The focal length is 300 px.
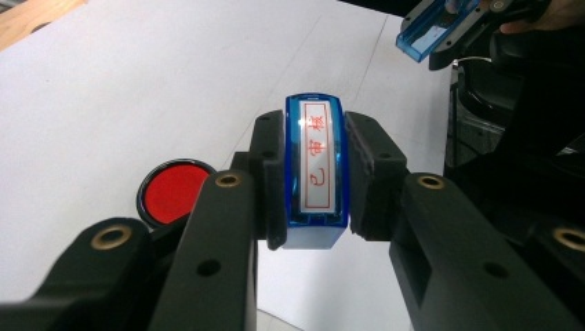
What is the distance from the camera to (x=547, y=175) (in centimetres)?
31.8

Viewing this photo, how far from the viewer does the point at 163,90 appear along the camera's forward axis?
327 millimetres

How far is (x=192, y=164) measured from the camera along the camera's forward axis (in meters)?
0.260

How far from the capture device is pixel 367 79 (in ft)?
1.212

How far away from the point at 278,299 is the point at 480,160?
33.9 centimetres

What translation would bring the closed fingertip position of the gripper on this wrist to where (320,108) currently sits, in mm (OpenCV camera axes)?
(6, -17, 4)

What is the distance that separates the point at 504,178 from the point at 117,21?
20.94 inches

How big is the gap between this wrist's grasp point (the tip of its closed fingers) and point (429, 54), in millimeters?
136

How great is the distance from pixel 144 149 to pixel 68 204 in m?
0.074

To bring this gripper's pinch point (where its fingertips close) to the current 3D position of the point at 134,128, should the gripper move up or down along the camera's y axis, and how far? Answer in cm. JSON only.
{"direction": "up", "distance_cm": 3.2}

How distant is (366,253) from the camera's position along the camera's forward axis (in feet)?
0.796

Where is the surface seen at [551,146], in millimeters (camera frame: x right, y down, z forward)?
(328, -24, 377)

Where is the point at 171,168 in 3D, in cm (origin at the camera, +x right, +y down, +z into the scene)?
(-10.3, 0.3, 25.6)

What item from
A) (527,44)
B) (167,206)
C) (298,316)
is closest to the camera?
(298,316)

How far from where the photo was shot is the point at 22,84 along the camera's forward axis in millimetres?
312

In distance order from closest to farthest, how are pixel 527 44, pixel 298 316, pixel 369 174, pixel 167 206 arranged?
1. pixel 369 174
2. pixel 298 316
3. pixel 167 206
4. pixel 527 44

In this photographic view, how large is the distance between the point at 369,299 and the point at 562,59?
0.309m

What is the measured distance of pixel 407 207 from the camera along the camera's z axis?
77 mm

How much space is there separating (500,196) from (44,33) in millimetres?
592

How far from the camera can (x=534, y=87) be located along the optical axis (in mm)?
335

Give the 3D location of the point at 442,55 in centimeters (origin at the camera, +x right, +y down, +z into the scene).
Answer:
(9.6, -7.1, 19.1)

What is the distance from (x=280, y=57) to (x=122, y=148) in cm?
21.3

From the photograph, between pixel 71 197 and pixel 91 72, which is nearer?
pixel 71 197

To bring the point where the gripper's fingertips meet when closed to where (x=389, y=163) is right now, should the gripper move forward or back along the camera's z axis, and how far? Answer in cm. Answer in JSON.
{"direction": "back", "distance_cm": 2.4}

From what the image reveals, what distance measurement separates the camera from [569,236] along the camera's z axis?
0.064 metres

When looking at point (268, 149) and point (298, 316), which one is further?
point (298, 316)
